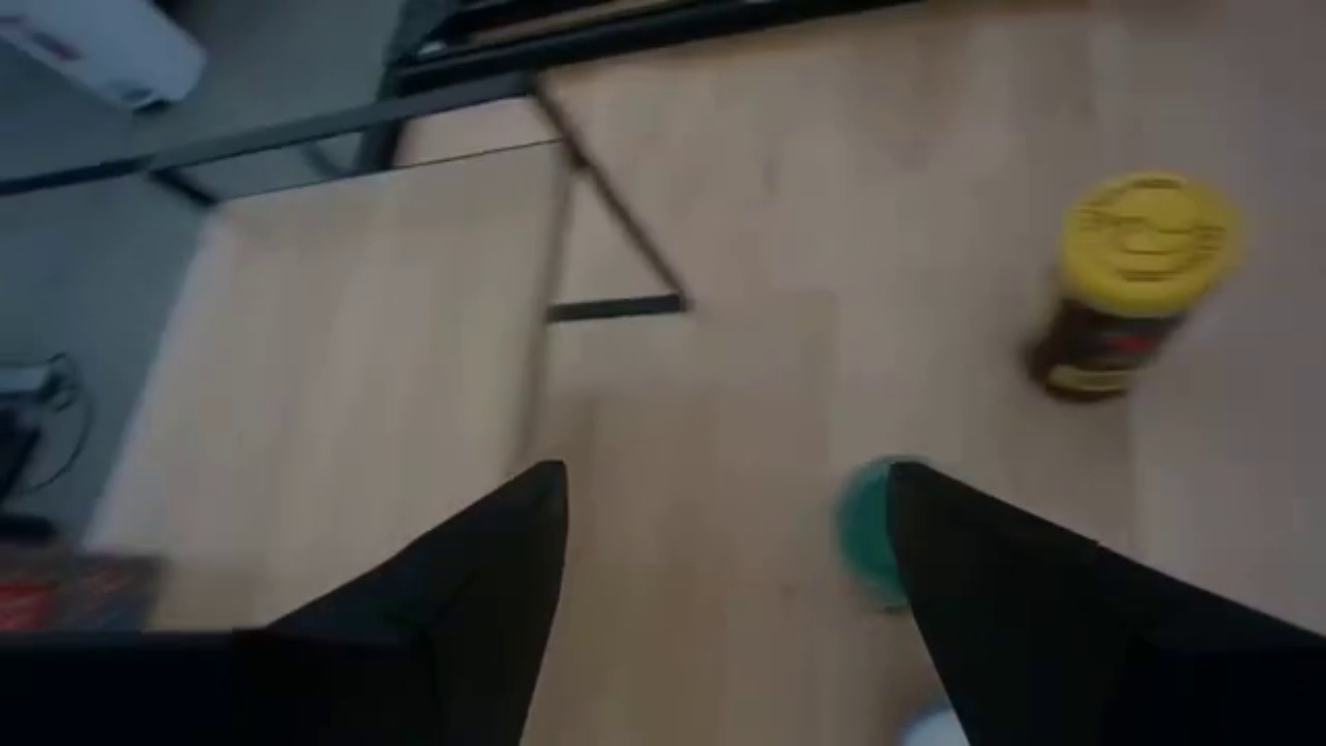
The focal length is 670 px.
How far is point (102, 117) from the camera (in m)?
2.341
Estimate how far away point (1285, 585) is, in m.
0.251
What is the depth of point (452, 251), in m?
0.253
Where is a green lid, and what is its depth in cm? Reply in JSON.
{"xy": [871, 533], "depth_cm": 20.7}
